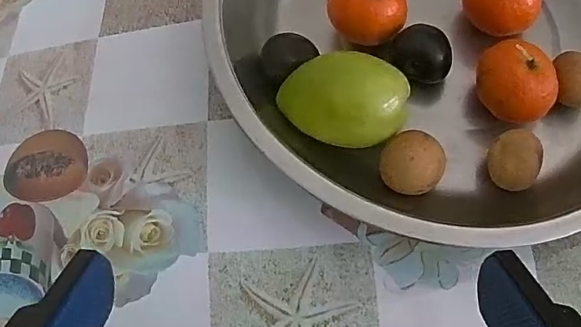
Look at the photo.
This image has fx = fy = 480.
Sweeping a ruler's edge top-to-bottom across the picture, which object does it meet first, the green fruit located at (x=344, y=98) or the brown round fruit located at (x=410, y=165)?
the green fruit
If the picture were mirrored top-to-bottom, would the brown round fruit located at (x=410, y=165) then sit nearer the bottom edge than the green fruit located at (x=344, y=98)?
no
